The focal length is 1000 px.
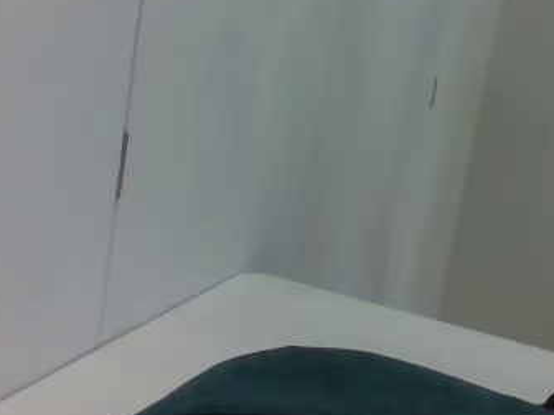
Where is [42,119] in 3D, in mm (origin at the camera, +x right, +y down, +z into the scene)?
(-122, -46, 533)

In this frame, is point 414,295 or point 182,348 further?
point 414,295

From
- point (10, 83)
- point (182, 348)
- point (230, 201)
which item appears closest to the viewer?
point (10, 83)

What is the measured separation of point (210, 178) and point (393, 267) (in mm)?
601

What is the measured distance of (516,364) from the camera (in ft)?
2.58

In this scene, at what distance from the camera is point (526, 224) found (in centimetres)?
154.7

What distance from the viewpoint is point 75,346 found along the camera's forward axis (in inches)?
24.93

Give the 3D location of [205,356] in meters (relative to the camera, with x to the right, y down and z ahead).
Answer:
(-0.048, 0.100, 0.686)

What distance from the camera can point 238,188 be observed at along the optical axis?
0.79 meters

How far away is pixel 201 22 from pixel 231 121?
103 mm

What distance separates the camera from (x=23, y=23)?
0.50 meters

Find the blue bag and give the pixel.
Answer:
(373, 402)

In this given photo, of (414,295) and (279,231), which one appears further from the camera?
(414,295)

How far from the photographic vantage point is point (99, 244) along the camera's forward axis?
24.50 inches

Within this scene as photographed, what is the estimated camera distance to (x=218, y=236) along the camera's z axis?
779mm

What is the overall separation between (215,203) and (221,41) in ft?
0.42

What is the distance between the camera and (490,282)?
158.8 centimetres

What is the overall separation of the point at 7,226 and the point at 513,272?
3.802ft
